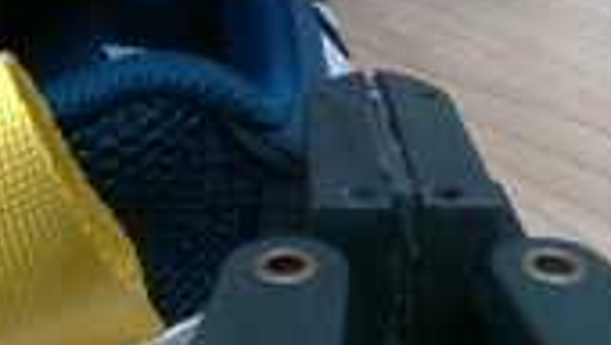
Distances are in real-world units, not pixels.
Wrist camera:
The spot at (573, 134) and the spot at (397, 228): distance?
Approximately 13.8 cm.
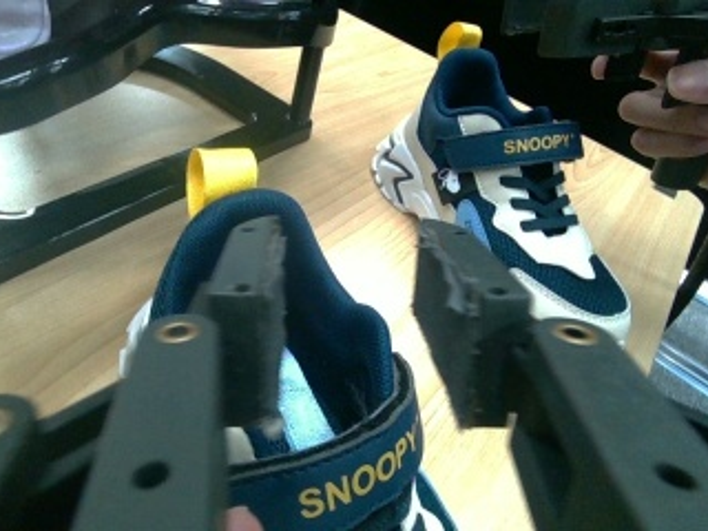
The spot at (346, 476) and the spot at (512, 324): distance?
Approximately 5.6 cm.
